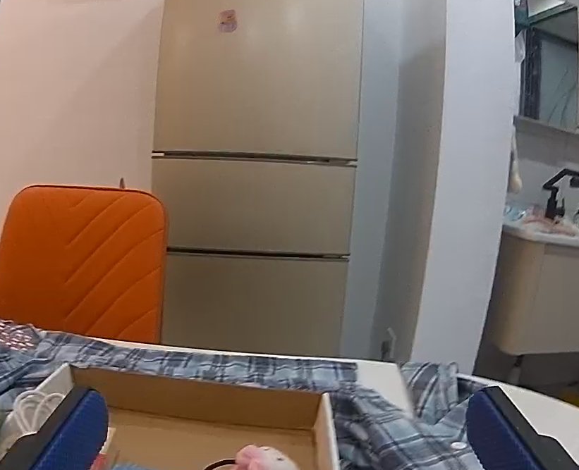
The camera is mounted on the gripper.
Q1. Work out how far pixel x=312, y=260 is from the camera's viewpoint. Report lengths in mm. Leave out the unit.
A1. 1116

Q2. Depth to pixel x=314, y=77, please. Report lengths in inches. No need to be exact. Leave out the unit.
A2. 41

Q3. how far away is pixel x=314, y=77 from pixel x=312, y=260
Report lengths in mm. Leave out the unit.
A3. 469

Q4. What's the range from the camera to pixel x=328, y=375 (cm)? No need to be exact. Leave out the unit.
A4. 47

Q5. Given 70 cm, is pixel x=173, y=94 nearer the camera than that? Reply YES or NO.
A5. NO

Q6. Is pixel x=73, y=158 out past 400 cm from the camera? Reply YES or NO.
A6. NO

